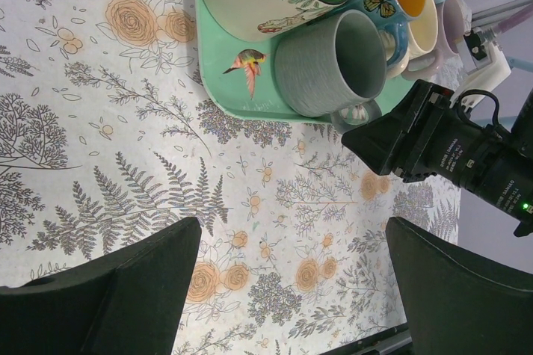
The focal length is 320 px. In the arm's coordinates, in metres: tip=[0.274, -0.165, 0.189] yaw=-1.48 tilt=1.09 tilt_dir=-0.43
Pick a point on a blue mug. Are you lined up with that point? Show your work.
Blue mug: pixel (387, 13)
Going straight down, the gripper lands at: (154, 200)
Gap right in the image ≈ 0.196 m
Gap up in the image ≈ 0.194 m
Image right, in the arm's axes = (cos(yaw), sin(yaw)) = (cos(-1.48), sin(-1.48)) = (0.091, -0.996)
Image up, in the arm's axes = (-sin(yaw), cos(yaw)) = (0.996, 0.091)
Move = gap right × image right + gap up × image up = 0.196 × (0.091, -0.996) + 0.194 × (0.996, 0.091) = (0.211, -0.178) m
Goal = tip + move = (0.274, -0.165) + (0.211, -0.178) = (0.485, -0.343) m
Distance to move = √(0.211² + (-0.178)²) = 0.276 m
Lined up (within 0.02 m)? 0.276 ≥ 0.02, so no
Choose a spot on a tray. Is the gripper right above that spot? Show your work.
Tray: pixel (220, 46)
Going straight down, the gripper lands at: (154, 200)
Gap right in the image ≈ 0.060 m
Gap up in the image ≈ 0.149 m
Image right, in the arm's axes = (cos(yaw), sin(yaw)) = (cos(-1.48), sin(-1.48)) = (0.091, -0.996)
Image up, in the arm's axes = (-sin(yaw), cos(yaw)) = (0.996, 0.091)
Move = gap right × image right + gap up × image up = 0.060 × (0.091, -0.996) + 0.149 × (0.996, 0.091) = (0.154, -0.046) m
Goal = tip + move = (0.274, -0.165) + (0.154, -0.046) = (0.428, -0.211) m
Distance to move = √(0.154² + (-0.046)²) = 0.161 m
Lined up (within 0.02 m)? 0.161 ≥ 0.02, so no
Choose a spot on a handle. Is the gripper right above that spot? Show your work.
Handle: pixel (427, 71)
Going straight down, the gripper lands at: (154, 200)
Gap right in the image ≈ 0.383 m
Gap up in the image ≈ 0.187 m
Image right, in the arm's axes = (cos(yaw), sin(yaw)) = (cos(-1.48), sin(-1.48)) = (0.091, -0.996)
Image up, in the arm's axes = (-sin(yaw), cos(yaw)) = (0.996, 0.091)
Move = gap right × image right + gap up × image up = 0.383 × (0.091, -0.996) + 0.187 × (0.996, 0.091) = (0.221, -0.364) m
Goal = tip + move = (0.274, -0.165) + (0.221, -0.364) = (0.495, -0.529) m
Distance to move = √(0.221² + (-0.364)²) = 0.426 m
Lined up (within 0.02 m)? 0.426 ≥ 0.02, so no
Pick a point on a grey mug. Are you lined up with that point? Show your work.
Grey mug: pixel (330, 59)
Going straight down, the gripper lands at: (154, 200)
Gap right in the image ≈ 0.127 m
Gap up in the image ≈ 0.132 m
Image right, in the arm's axes = (cos(yaw), sin(yaw)) = (cos(-1.48), sin(-1.48)) = (0.091, -0.996)
Image up, in the arm's axes = (-sin(yaw), cos(yaw)) = (0.996, 0.091)
Move = gap right × image right + gap up × image up = 0.127 × (0.091, -0.996) + 0.132 × (0.996, 0.091) = (0.143, -0.114) m
Goal = tip + move = (0.274, -0.165) + (0.143, -0.114) = (0.417, -0.279) m
Distance to move = √(0.143² + (-0.114)²) = 0.183 m
Lined up (within 0.02 m)? 0.183 ≥ 0.02, so no
